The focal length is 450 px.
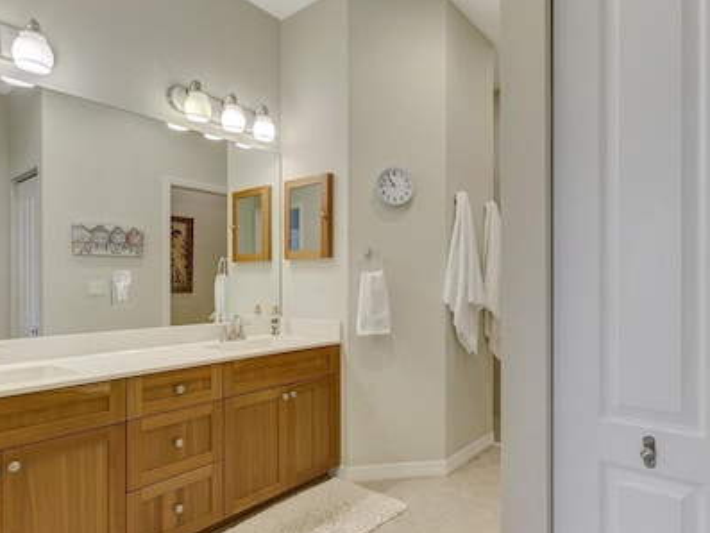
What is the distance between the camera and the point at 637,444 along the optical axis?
0.92m

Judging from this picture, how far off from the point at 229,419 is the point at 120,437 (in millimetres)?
498

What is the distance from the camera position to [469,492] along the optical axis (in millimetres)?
2506

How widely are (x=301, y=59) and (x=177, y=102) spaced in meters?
0.88

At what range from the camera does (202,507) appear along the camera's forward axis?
7.05 ft

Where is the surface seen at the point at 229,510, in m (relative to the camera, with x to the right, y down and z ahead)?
(-0.58, 1.18, 2.25)

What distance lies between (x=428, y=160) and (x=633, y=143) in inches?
76.9

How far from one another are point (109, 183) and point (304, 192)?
3.48ft

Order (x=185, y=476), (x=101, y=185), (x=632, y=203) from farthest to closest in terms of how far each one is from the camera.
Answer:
(x=101, y=185) → (x=185, y=476) → (x=632, y=203)

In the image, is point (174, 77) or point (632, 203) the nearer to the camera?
point (632, 203)

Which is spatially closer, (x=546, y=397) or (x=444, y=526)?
(x=546, y=397)

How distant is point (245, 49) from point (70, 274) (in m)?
1.75

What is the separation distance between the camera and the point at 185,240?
111 inches

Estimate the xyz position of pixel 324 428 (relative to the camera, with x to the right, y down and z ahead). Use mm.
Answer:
(-158, 975, 2732)

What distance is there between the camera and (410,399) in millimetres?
2813

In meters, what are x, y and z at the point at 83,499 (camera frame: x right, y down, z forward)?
(-0.99, 0.87, 1.80)

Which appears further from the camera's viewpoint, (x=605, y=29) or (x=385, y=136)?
(x=385, y=136)

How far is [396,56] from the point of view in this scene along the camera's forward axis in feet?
9.39

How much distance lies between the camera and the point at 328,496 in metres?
2.52

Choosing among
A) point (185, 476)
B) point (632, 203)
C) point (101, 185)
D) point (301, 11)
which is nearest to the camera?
point (632, 203)

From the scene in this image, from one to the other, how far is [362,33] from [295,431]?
243cm

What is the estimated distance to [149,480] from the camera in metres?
1.99

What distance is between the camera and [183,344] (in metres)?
2.75
